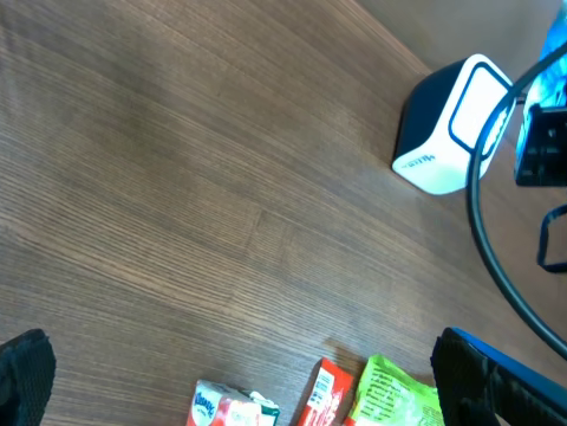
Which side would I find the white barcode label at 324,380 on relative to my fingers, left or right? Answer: right
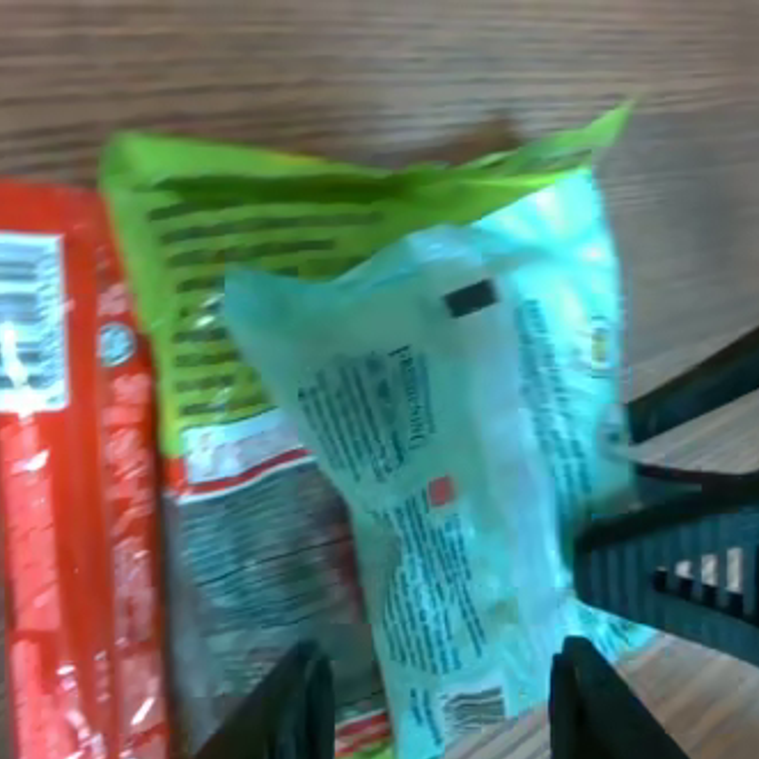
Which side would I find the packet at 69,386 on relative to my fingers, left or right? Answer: left
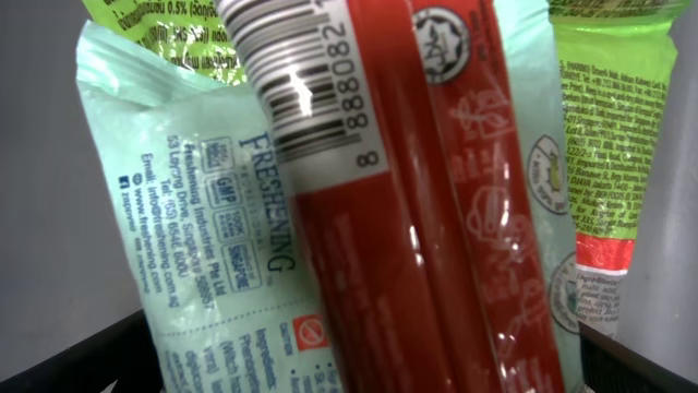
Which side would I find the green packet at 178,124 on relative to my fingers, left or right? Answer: left
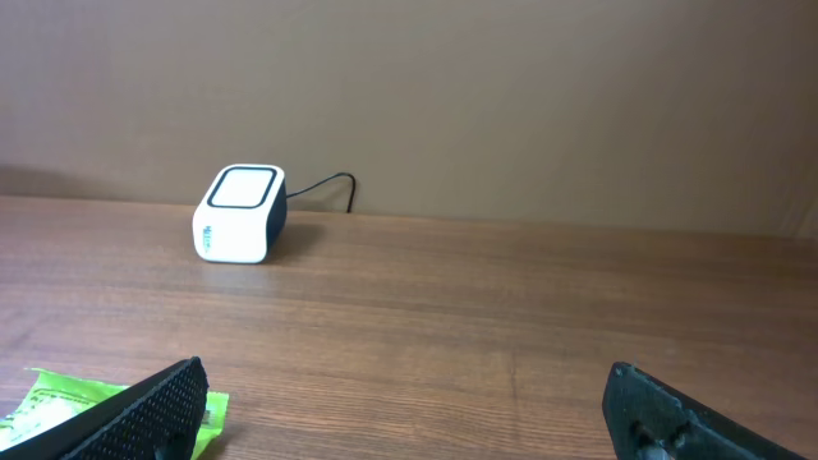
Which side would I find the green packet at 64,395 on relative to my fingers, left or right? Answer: left
